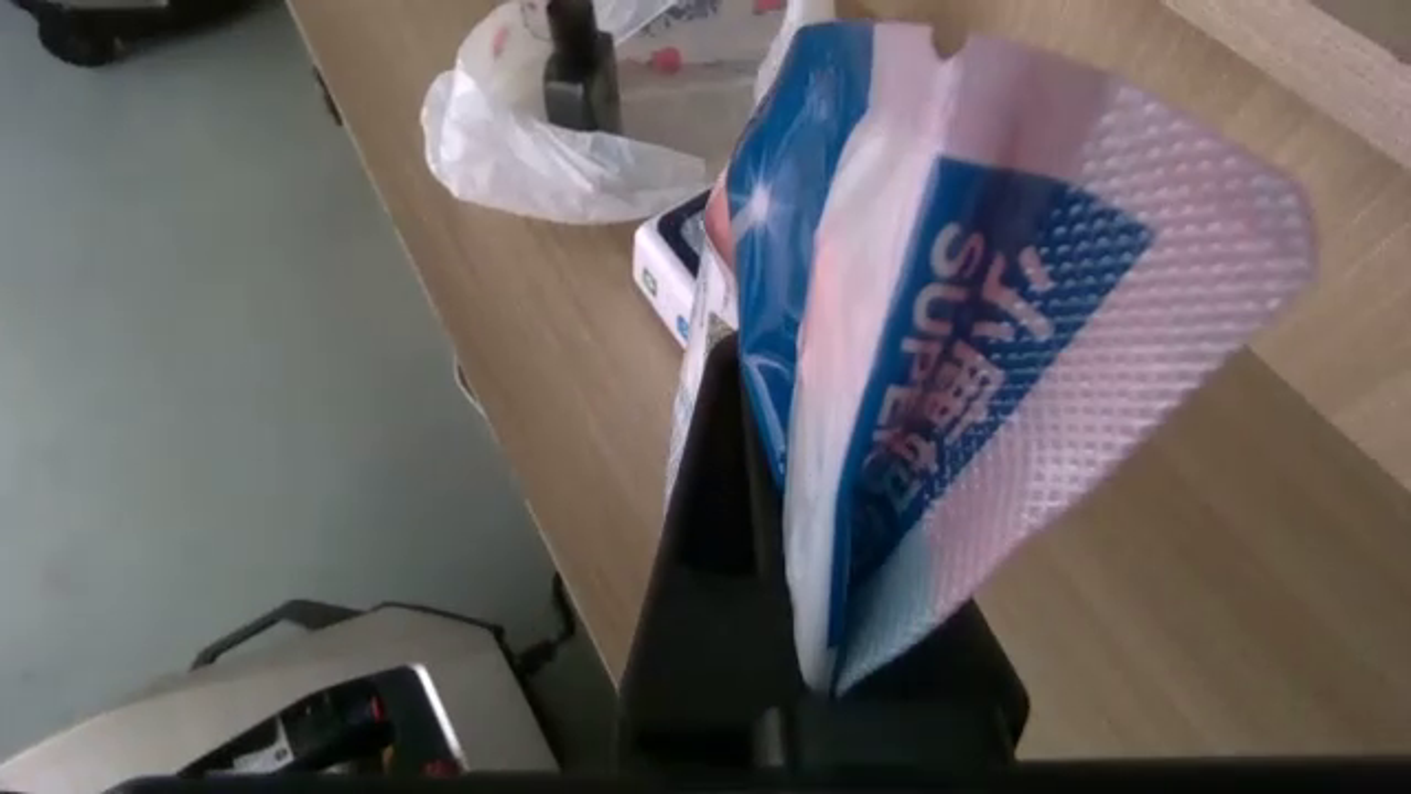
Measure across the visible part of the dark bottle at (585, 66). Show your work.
Real span ~ 4.9 cm
Edges: (544, 70), (614, 64)
Span in the image = sqrt((614 - 544)**2 + (70 - 64)**2) = 70 px
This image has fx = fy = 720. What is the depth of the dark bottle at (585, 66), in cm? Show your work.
Depth = focal length * real span / span in the image = 720 * 4.9 / 70 = 50.4 cm
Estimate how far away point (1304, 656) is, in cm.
40.5
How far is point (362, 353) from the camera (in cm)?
134.5
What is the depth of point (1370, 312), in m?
0.41
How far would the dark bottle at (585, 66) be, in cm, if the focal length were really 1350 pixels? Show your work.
Depth = focal length * real span / span in the image = 1350 * 4.9 / 70 = 94.5 cm
